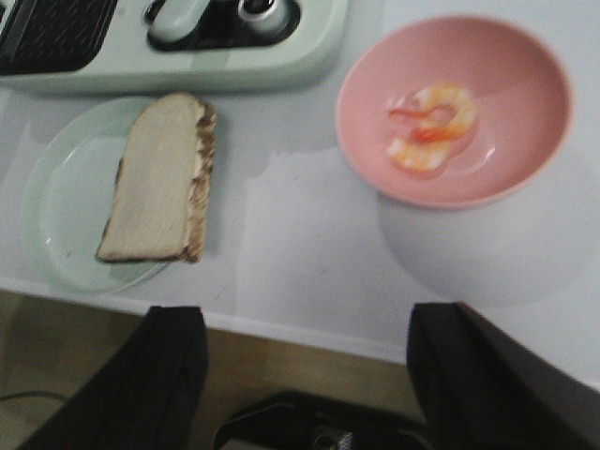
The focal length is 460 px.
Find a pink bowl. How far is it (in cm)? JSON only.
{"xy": [517, 83], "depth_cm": 29.2}
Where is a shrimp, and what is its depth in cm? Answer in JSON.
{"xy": [448, 94], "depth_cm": 31.9}
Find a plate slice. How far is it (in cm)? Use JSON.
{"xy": [67, 202], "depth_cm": 42.5}
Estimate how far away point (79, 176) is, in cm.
42.9
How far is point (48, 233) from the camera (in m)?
0.418
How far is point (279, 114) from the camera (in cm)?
38.4
